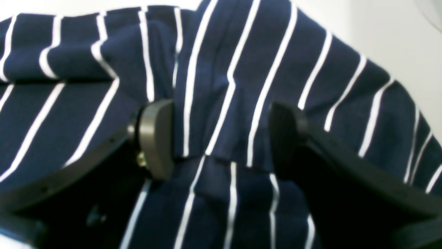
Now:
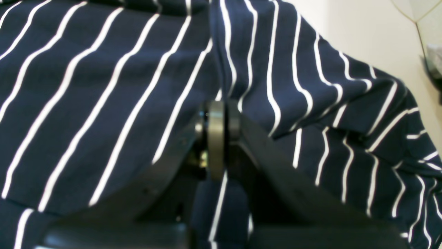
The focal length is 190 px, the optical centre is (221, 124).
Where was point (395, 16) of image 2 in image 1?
[428, 25]
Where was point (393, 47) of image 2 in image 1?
[432, 72]
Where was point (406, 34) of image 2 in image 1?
out of view
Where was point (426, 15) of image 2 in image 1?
out of view
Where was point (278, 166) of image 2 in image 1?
on the gripper
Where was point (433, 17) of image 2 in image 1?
out of view
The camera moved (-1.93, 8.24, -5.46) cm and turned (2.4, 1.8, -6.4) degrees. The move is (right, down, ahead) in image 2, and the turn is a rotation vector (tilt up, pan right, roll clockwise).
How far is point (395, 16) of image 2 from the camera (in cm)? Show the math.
Match in image 1: (428, 25)
Lens distortion: too large to triangulate
Depth ≈ 27.1 cm
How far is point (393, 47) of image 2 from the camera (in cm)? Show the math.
Match in image 1: (432, 72)
Lens distortion: too large to triangulate
Depth ≈ 24.9 cm
